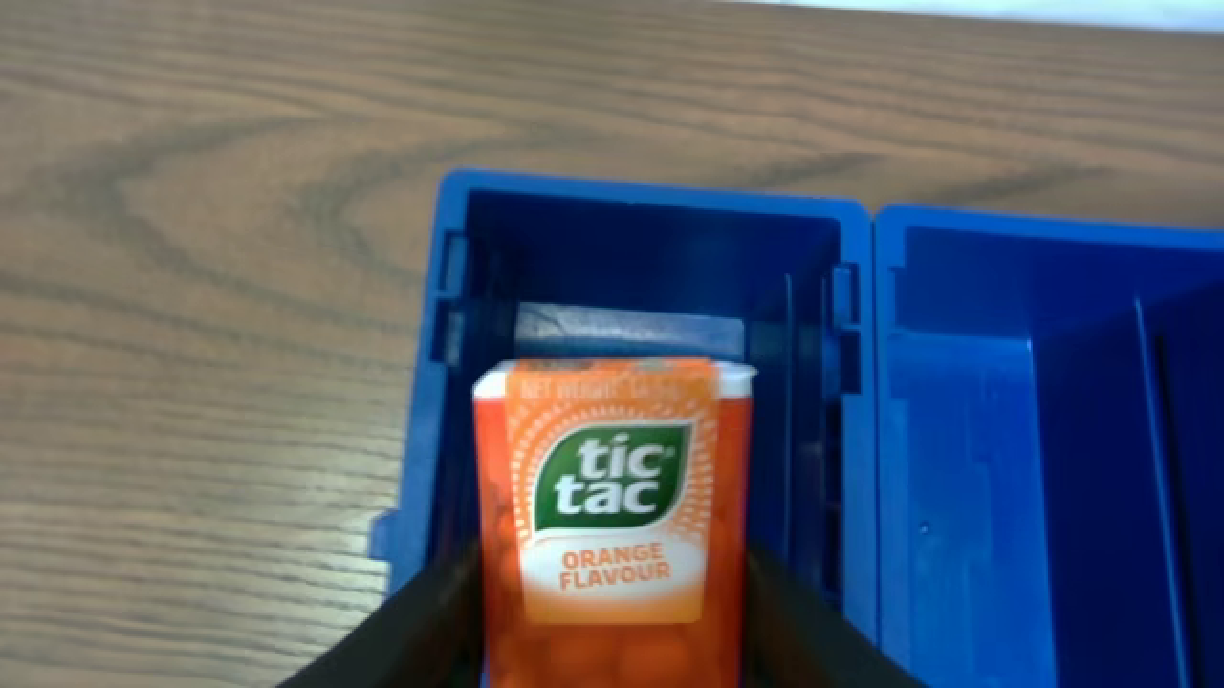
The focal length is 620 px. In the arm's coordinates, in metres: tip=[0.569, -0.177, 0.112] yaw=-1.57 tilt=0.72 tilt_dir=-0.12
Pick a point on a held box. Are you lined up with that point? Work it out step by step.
Held box: at (612, 486)
Going straight down, the gripper lands at: (600, 575)
Error right in the picture ≈ 0.001 m
Error up in the picture ≈ 0.013 m
Picture right, in the arm's axes = (cos(yaw), sin(yaw)) = (cos(-1.57), sin(-1.57)) = (0.001, -1.000)
Picture up, in the arm's axes = (-sin(yaw), cos(yaw)) = (1.000, 0.001)
Move = error right × picture right + error up × picture up = 0.001 × (0.001, -1.000) + 0.013 × (1.000, 0.001) = (0.013, -0.001) m
Target = tip + move = (0.569, -0.177) + (0.013, -0.001) = (0.582, -0.178) m
Distance to move = √(0.013² + (-0.001)²) = 0.013 m
Lined up (within 0.02 m)? 0.013 < 0.02, so yes
